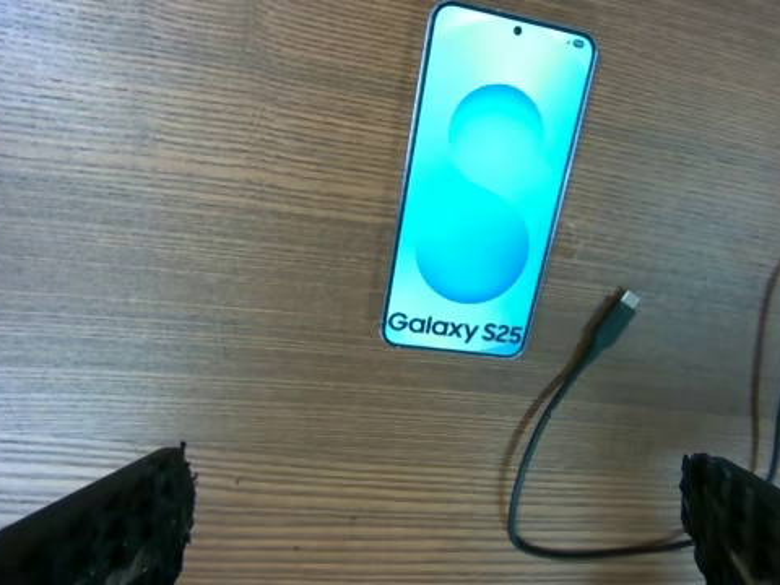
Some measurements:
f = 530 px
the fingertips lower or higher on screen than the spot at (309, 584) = higher
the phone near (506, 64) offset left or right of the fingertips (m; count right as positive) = +0.024
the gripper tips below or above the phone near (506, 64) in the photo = below
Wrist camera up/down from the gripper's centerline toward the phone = up
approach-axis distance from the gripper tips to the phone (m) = 0.160
